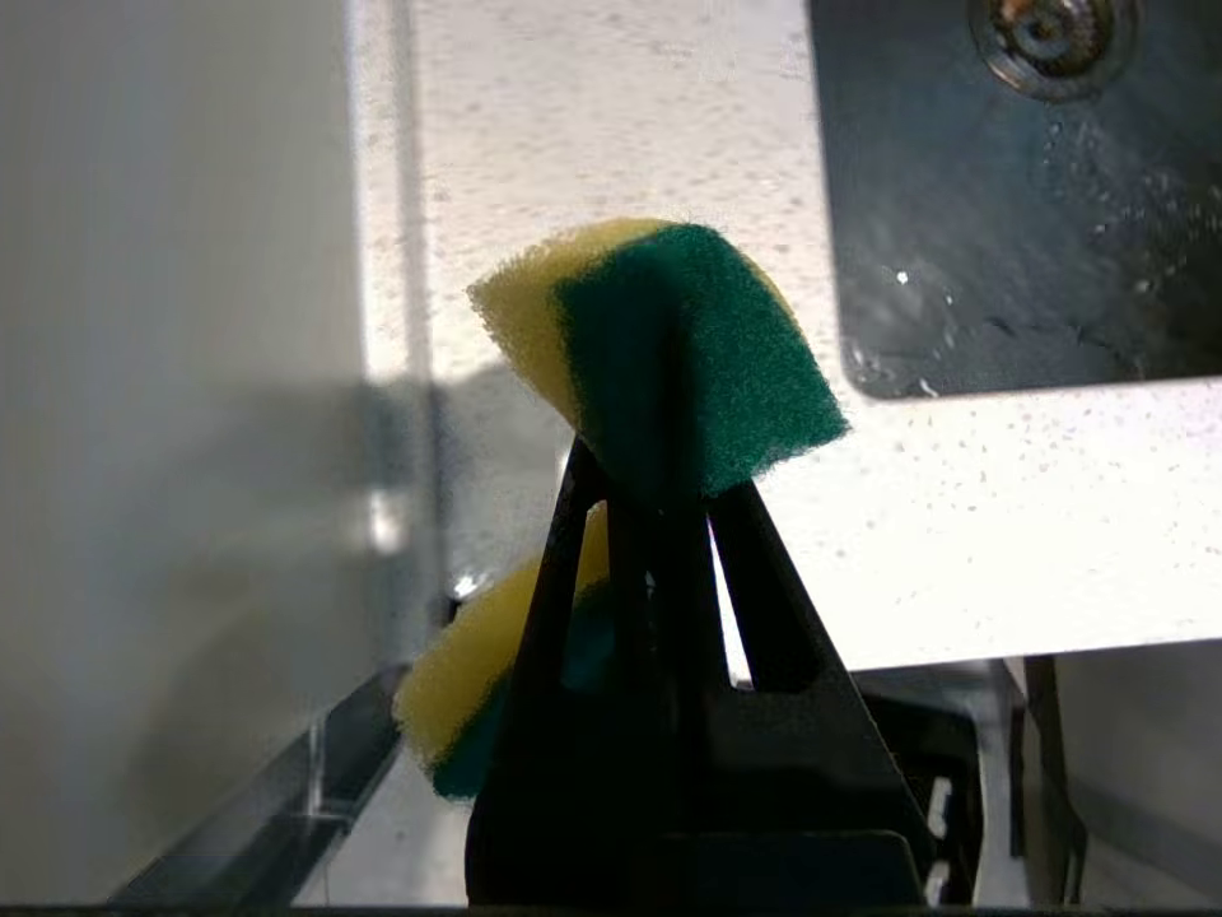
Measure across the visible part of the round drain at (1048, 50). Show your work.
Actual size ≈ 10.4 cm
Endpoints: (979, 50), (1130, 50)
Size in the image = 1130 - 979 = 151 px
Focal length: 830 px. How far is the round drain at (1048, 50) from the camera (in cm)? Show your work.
Distance = focal length × actual size / size in the image = 830 × 10.4 / 151 = 57.2 cm
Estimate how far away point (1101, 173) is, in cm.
54.5
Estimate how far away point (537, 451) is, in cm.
30.6
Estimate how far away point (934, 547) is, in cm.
30.3
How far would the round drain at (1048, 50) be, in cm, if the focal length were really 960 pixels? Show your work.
Distance = focal length × actual size / size in the image = 960 × 10.4 / 151 = 66.1 cm
